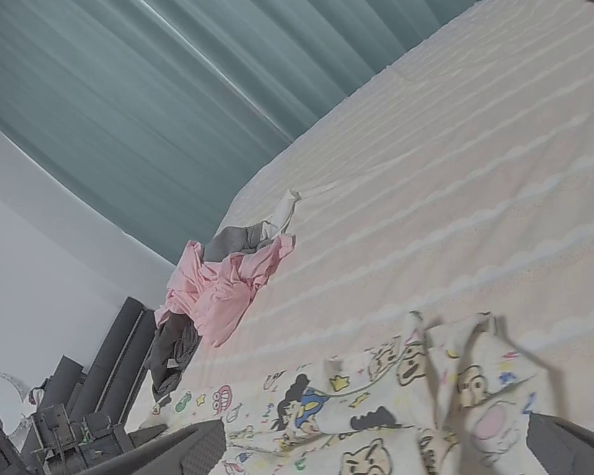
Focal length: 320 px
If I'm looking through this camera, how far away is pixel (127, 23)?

1512mm

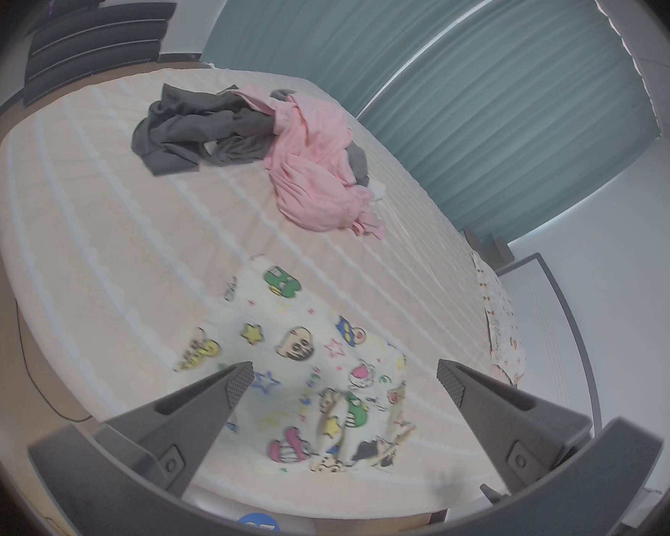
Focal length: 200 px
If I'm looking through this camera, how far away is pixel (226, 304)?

188mm

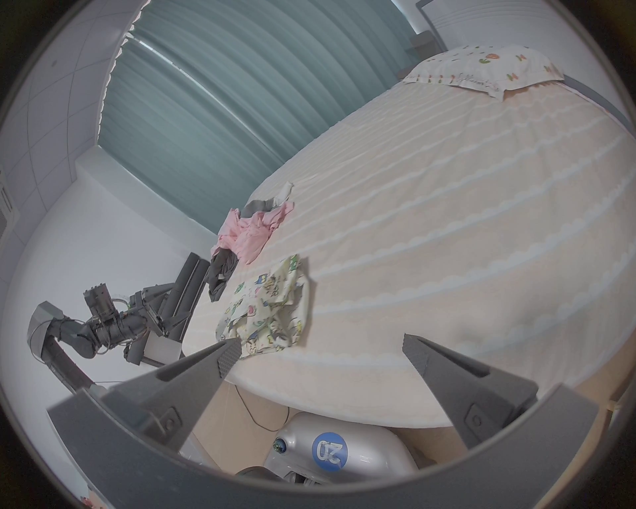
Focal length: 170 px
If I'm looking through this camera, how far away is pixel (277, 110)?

1193mm

